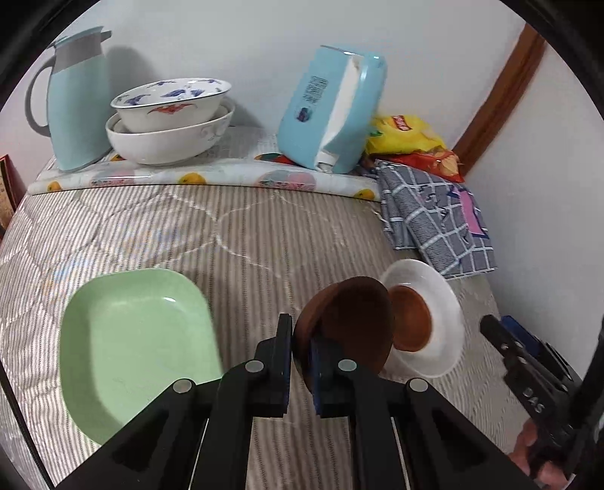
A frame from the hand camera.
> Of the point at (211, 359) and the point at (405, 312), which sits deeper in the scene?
the point at (405, 312)
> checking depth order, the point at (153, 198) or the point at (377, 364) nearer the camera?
the point at (377, 364)
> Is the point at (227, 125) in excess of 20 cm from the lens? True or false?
true
